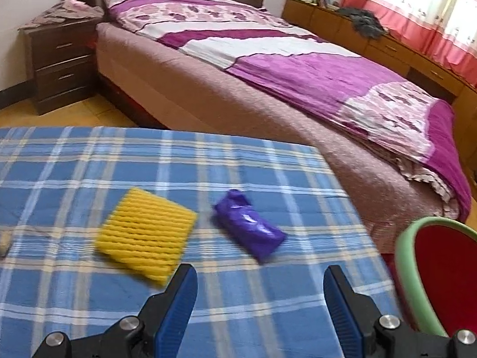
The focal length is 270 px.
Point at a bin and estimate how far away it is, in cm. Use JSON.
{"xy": [458, 283], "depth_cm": 37.6}
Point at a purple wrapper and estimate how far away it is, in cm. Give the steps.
Position in the image: (249, 223)
Edge pixels: (220, 199), (274, 252)
Apparent size = sqrt((274 - 220)**2 + (252 - 199)**2) = 76 px
Real size ~ 7.5 cm
Depth = focal length * real size / apparent size = 270 * 7.5 / 76 = 26.6 cm
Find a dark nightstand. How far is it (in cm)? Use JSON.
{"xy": [58, 57], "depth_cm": 103.1}
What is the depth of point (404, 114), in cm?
98.6
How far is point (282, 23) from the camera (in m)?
2.110
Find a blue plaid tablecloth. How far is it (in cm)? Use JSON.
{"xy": [45, 181], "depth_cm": 23.8}
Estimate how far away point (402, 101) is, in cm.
113.2
